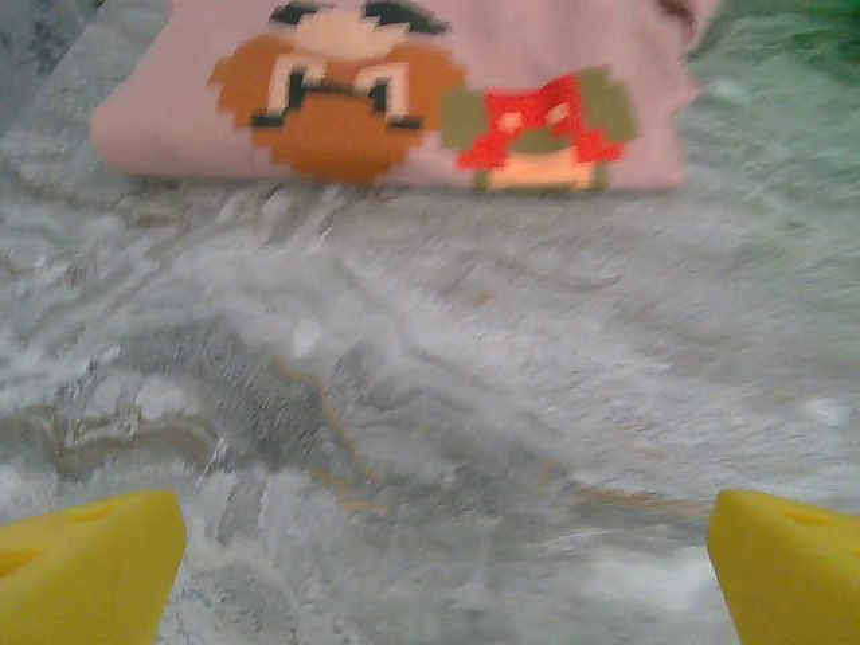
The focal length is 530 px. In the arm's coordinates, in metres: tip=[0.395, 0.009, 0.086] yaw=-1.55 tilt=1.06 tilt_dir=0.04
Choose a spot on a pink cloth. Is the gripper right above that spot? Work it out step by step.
Pink cloth: at (491, 94)
Where the gripper would land: (452, 584)
Gap right in the image ≈ 0.021 m
Gap up in the image ≈ 0.184 m
Image right, in the arm's axes = (cos(yaw), sin(yaw)) = (cos(-1.55), sin(-1.55)) = (0.021, -1.000)
Image up, in the arm's axes = (-sin(yaw), cos(yaw)) = (1.000, 0.021)
Move = gap right · image right + gap up · image up = 0.021 · (0.021, -1.000) + 0.184 · (1.000, 0.021) = (0.184, -0.017) m
Goal = tip + move = (0.395, 0.009) + (0.184, -0.017) = (0.579, -0.008) m
Length of the move = √(0.184² + (-0.017)²) = 0.185 m
Lined up (within 0.02 m)? 0.185 ≥ 0.02, so no
